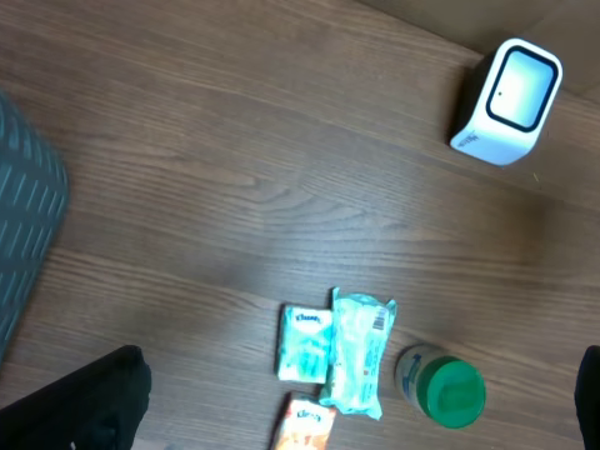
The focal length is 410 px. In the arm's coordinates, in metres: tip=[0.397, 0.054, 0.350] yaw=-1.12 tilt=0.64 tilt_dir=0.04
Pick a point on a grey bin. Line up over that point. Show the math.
Grey bin: pixel (6, 181)
Where the gripper would land: (249, 295)
Gap right in the picture ~ -0.167 m
Gap up in the picture ~ 0.081 m
Picture right, in the arm's axes = (cos(yaw), sin(yaw)) = (cos(-1.12), sin(-1.12)) = (0.436, -0.900)
Picture up, in the arm's axes = (-sin(yaw), cos(yaw)) = (0.900, 0.436)
Move = gap right * picture right + gap up * picture up = -0.167 * (0.436, -0.900) + 0.081 * (0.900, 0.436) = (0.000, 0.186) m
New position = tip + move = (0.397, 0.054) + (0.000, 0.186) = (0.397, 0.240) m
Distance to move = sqrt(0.000**2 + 0.186**2) = 0.186 m
Lined up to begin with (within 0.02 m)? 0.186 >= 0.02, so no
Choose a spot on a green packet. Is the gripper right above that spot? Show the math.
Green packet: pixel (364, 316)
Where the gripper would land: (249, 295)
Gap right in the picture ~ 0.122 m
Gap up in the picture ~ -0.023 m
Picture right, in the arm's axes = (cos(yaw), sin(yaw)) = (cos(-1.12), sin(-1.12)) = (0.436, -0.900)
Picture up, in the arm's axes = (-sin(yaw), cos(yaw)) = (0.900, 0.436)
Move = gap right * picture right + gap up * picture up = 0.122 * (0.436, -0.900) + (-0.023) * (0.900, 0.436) = (0.032, -0.120) m
New position = tip + move = (0.397, 0.054) + (0.032, -0.120) = (0.429, -0.066) m
Distance to move = sqrt(0.032**2 + (-0.120)**2) = 0.124 m
Lined up (within 0.02 m)? 0.124 >= 0.02, so no
